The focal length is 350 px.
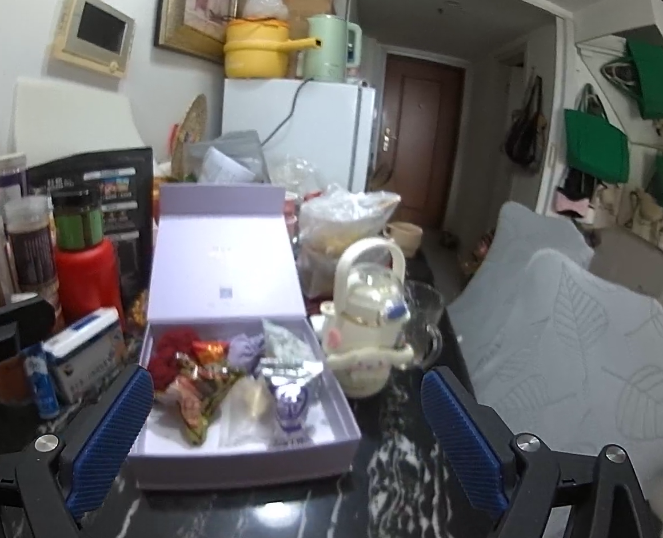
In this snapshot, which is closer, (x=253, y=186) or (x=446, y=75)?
(x=253, y=186)

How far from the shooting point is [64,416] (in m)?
0.301

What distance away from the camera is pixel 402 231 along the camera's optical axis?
0.904 metres

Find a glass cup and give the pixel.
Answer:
(427, 317)

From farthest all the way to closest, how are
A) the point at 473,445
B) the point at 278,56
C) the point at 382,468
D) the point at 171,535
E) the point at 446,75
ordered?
the point at 446,75 > the point at 278,56 > the point at 382,468 > the point at 171,535 > the point at 473,445

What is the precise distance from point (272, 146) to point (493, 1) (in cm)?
176.9

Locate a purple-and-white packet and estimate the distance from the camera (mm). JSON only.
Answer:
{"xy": [290, 402], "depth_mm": 330}

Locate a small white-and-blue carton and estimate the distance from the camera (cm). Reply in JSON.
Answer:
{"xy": [84, 351], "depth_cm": 33.9}

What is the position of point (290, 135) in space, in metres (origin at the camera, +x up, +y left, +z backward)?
(0.437, 0.127, -1.091)

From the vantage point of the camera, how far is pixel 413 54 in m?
3.287

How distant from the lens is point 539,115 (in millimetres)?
1800

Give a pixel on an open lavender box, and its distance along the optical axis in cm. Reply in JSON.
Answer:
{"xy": [238, 466], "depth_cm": 27.7}

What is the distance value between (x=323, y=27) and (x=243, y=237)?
853mm

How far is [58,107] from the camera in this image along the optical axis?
0.453 meters

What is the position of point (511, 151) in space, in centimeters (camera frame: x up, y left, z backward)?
(75.5, -119.5, -200.0)

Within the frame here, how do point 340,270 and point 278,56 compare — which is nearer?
point 340,270

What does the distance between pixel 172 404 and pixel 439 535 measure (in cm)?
31.0

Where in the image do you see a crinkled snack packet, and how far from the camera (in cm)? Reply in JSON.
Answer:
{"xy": [204, 402], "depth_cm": 34.4}

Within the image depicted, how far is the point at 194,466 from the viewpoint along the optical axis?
262mm

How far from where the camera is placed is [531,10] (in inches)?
56.32

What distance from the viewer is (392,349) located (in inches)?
15.61

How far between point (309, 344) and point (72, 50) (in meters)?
0.671
